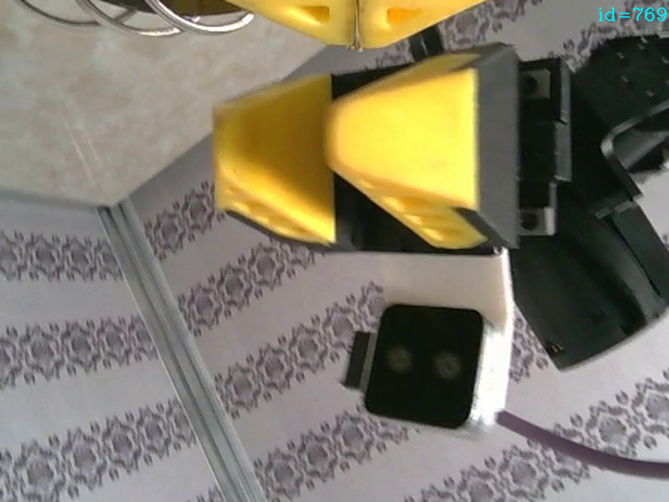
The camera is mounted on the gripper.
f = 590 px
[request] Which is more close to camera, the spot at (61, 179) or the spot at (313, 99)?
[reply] the spot at (313, 99)
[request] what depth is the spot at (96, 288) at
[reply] 33.2 in
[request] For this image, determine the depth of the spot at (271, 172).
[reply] 6.8 in
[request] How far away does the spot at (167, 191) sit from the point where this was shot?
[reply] 36.8 in
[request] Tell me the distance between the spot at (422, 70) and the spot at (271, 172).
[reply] 2.2 in
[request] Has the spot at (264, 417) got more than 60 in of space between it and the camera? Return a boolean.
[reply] false
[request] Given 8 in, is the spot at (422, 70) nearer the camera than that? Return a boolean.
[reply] true
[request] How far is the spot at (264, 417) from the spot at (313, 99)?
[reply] 28.7 in
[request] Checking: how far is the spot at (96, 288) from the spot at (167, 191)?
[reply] 7.4 in
